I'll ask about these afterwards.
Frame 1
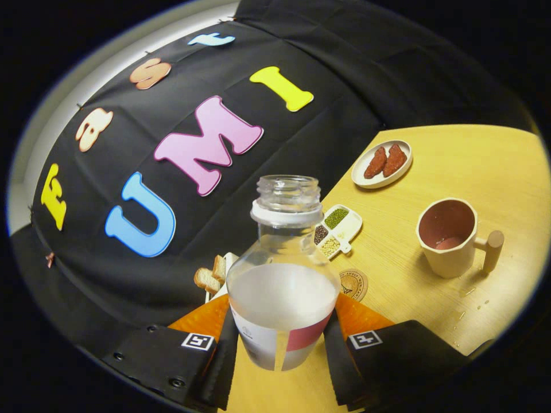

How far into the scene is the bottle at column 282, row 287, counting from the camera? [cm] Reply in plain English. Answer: The depth is 7.0cm.
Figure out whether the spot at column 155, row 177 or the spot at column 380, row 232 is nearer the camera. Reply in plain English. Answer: The spot at column 380, row 232, it seems.
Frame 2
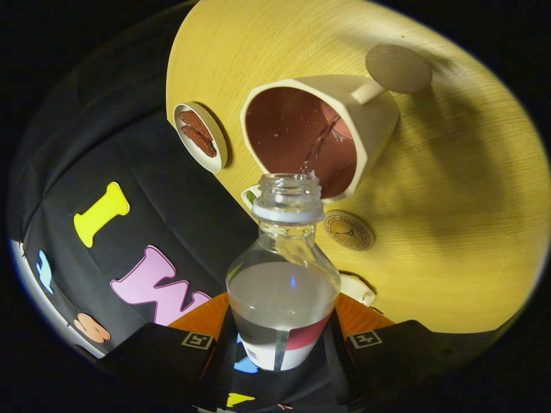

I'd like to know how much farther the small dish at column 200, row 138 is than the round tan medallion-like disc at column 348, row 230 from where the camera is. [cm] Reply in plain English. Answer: 10.0cm farther.
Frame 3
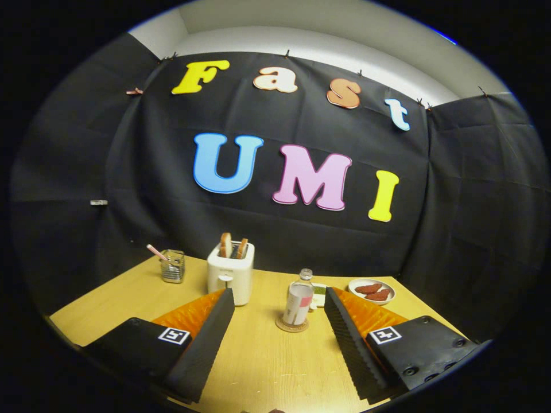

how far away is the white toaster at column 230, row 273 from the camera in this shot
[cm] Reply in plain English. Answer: Maybe 42.9cm.
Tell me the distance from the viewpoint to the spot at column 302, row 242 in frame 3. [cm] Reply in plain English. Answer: Around 84.0cm.
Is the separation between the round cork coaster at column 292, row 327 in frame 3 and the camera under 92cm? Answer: Yes
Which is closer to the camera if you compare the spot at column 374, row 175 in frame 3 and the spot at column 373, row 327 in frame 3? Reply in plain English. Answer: I'd say the spot at column 373, row 327 in frame 3.
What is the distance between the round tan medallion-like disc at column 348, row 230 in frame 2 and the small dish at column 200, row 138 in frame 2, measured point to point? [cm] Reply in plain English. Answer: Looks like 37.3cm.
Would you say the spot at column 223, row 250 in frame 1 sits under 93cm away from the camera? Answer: Yes
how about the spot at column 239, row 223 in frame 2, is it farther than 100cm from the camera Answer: No
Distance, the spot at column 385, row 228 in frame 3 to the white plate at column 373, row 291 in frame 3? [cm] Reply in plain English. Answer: I'd say 48.6cm.
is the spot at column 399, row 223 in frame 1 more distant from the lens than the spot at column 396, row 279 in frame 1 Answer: Yes
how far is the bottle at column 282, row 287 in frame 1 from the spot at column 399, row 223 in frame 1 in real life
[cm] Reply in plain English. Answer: About 34.8cm.
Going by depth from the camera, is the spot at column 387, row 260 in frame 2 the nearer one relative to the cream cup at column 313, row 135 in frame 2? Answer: No
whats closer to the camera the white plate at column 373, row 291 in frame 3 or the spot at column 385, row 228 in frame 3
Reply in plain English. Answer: The white plate at column 373, row 291 in frame 3 is in front.
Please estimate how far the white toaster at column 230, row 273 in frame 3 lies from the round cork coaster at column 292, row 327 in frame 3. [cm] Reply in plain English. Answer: It comes to 22.5cm.
